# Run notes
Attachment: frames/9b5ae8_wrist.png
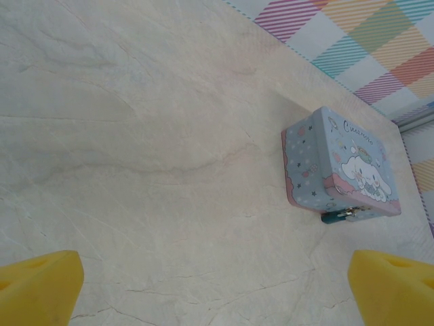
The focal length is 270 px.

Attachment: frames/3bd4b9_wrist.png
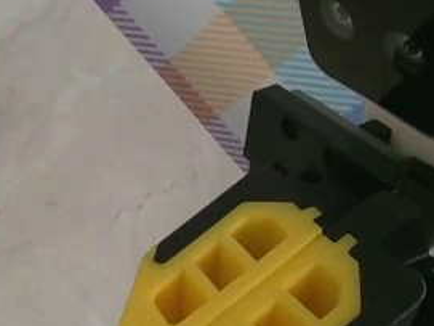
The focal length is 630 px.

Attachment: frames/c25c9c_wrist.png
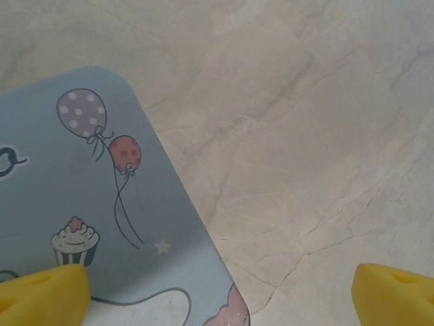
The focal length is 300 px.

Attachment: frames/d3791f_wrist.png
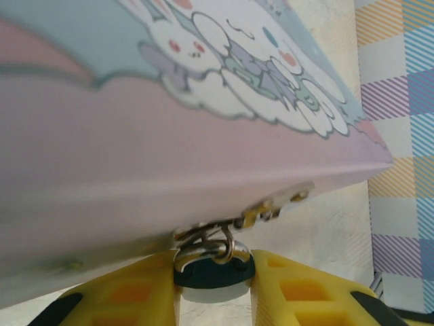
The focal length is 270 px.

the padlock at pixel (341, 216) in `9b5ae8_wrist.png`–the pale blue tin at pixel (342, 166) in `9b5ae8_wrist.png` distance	8.6 cm
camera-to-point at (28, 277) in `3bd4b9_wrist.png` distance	40.6 cm
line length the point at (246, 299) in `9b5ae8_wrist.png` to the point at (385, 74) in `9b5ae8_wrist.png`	63.2 cm
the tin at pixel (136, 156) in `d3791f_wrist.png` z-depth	4.0 cm
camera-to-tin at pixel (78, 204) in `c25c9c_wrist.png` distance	9.9 cm
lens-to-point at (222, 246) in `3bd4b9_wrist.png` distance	14.6 cm
